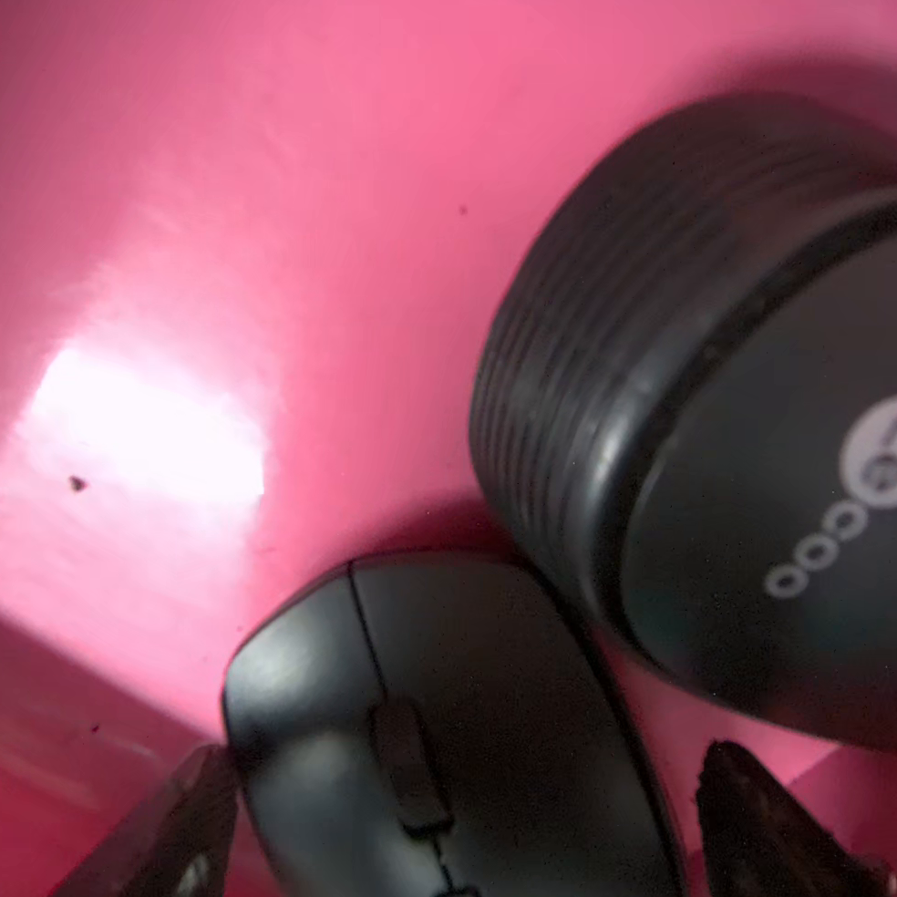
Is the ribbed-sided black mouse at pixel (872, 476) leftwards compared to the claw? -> No.
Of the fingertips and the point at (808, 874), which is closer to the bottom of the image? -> The point at (808, 874).
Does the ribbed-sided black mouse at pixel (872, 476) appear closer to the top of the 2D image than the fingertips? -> Yes.
